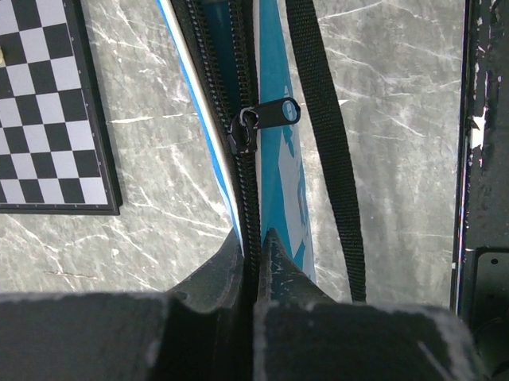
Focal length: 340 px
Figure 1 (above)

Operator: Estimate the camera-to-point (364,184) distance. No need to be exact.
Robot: around 36 cm
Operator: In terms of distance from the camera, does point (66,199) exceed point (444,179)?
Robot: yes
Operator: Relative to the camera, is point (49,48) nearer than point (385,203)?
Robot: no
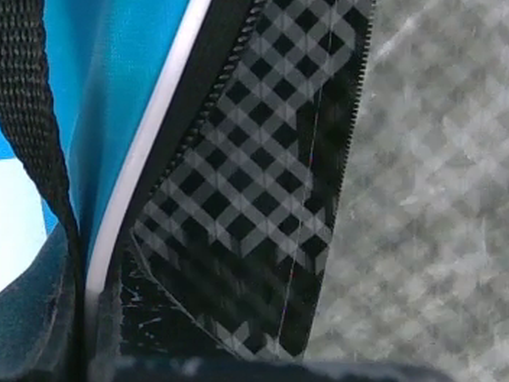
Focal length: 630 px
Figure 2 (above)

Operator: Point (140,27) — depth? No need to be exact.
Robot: around 8 cm
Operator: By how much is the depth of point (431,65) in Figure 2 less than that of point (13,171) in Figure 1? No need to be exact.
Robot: 19 cm
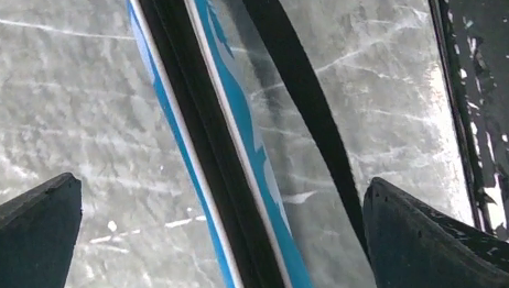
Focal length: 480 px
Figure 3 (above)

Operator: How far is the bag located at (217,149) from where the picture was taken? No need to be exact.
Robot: around 15 cm
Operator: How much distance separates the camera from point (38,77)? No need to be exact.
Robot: around 34 cm
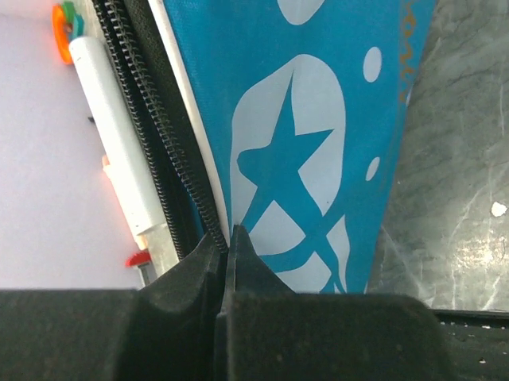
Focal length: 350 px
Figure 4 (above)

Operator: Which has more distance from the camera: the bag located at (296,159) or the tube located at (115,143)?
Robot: the tube
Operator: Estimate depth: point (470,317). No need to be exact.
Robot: around 26 cm
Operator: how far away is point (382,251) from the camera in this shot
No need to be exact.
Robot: around 31 cm
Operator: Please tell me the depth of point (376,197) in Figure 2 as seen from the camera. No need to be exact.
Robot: around 31 cm
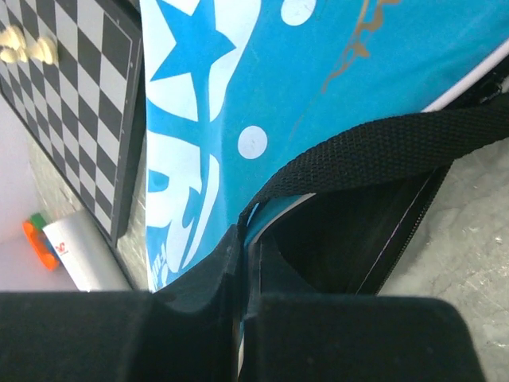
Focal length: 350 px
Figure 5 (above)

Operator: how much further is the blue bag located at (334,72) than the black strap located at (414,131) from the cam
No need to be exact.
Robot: around 5 cm
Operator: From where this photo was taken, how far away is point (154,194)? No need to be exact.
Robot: around 25 cm
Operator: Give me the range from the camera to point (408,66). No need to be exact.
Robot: around 13 cm
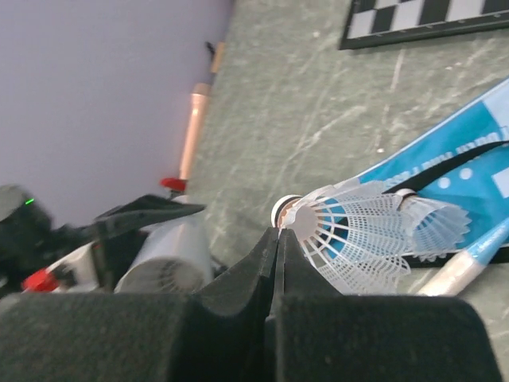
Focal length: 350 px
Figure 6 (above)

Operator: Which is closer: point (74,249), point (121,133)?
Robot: point (74,249)
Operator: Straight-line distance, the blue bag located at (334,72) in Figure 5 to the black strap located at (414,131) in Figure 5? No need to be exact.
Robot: around 6 cm
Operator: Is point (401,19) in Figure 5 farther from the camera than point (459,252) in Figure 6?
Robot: no
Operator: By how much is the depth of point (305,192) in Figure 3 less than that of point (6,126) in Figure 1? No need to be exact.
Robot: 13 cm
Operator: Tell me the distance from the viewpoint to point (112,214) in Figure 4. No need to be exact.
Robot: around 79 cm
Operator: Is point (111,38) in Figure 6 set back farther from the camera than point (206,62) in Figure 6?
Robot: no
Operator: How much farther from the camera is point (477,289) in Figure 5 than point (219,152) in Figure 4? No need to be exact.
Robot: 5 cm
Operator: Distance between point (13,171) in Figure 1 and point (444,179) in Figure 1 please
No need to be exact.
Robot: around 54 cm
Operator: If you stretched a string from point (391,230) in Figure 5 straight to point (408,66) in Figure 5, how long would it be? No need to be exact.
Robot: around 7 cm
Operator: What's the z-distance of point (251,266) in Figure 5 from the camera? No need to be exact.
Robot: around 10 cm
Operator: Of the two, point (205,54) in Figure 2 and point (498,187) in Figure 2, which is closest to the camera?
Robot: point (205,54) in Figure 2
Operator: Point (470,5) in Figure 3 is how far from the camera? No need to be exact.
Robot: around 31 cm
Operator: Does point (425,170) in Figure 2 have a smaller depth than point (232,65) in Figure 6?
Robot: yes
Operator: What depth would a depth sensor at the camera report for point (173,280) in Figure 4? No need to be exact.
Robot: around 9 cm
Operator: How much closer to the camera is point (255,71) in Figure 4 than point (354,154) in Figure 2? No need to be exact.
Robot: 18 cm
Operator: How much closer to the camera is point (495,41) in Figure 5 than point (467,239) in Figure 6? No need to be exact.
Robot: 20 cm
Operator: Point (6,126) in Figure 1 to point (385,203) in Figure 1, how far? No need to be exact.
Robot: around 49 cm
